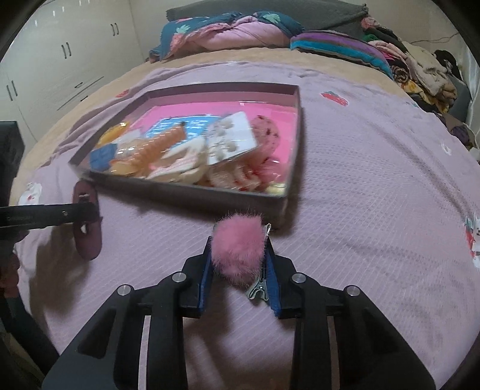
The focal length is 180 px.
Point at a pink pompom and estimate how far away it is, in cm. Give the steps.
Position in the image: (239, 236)
Edges: (211, 248), (263, 251)
Apparent size = √((263 - 211)² + (251 - 248)²) = 52 px
True size ≈ 2.9 cm
Distance from the camera = focal length · true size / apparent size = 180 · 2.9 / 52 = 10.0 cm
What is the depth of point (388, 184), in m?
0.146
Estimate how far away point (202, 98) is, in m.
0.296
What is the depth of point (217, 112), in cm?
26.5
